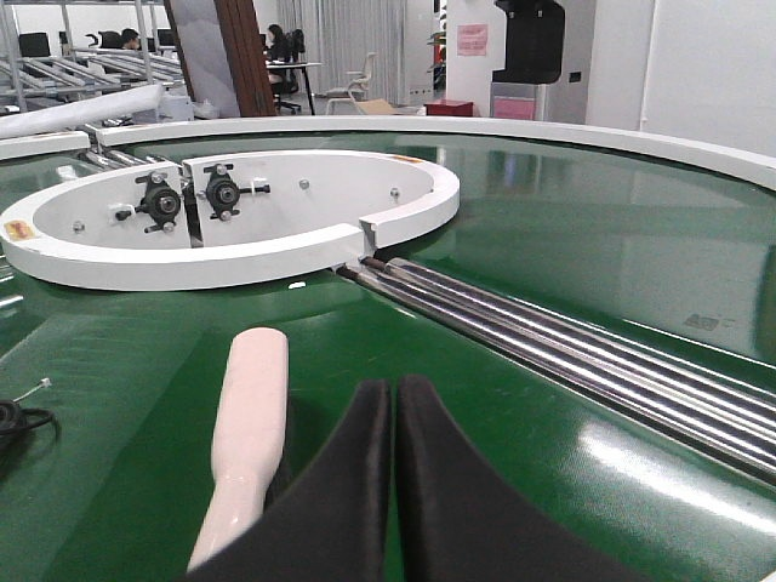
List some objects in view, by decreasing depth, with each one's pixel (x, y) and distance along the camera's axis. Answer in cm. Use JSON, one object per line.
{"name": "silver metal rod", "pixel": [755, 406], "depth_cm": 41.7}
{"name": "black cable", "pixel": [15, 420], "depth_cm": 39.8}
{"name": "silver metal rod", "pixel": [718, 435], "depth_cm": 38.8}
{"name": "white plastic handle", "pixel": [249, 432], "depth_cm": 30.9}

